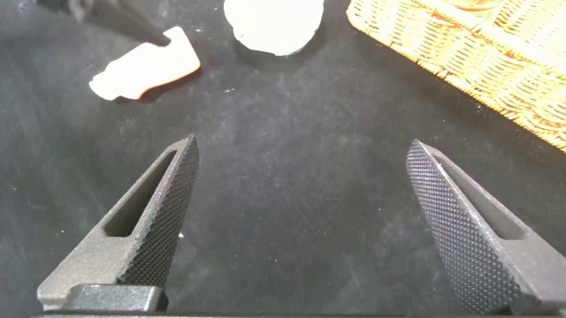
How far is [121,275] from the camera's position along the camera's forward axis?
0.234ft

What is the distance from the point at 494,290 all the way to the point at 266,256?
0.181 m

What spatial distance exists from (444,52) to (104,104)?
13.83 inches

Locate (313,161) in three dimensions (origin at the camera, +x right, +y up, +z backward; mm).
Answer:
(30, 1, -262)

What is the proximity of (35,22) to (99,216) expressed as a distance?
31.2 centimetres

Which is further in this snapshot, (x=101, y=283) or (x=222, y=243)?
(x=222, y=243)

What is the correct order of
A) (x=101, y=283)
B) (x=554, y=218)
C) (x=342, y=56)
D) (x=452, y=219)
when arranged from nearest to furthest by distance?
1. (x=101, y=283)
2. (x=452, y=219)
3. (x=554, y=218)
4. (x=342, y=56)

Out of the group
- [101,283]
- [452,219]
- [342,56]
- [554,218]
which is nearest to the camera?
[101,283]

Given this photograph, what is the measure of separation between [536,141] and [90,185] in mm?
411

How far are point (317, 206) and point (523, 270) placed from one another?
7.01 inches

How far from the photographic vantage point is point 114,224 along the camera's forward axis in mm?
86

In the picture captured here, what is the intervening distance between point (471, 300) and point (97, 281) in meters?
0.105

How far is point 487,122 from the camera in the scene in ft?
0.827

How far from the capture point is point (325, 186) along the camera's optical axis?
9.92 inches

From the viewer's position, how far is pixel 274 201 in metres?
0.254

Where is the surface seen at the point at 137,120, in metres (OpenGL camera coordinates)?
(-0.154, 0.045, -0.306)

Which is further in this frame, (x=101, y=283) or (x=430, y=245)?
(x=430, y=245)

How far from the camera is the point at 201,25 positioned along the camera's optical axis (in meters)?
0.349

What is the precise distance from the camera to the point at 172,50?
312 mm

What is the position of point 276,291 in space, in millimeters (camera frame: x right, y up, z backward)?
(-4, -103, -228)

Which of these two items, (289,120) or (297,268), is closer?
(297,268)

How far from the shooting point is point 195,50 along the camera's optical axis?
1.095ft

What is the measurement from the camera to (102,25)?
8.69 inches
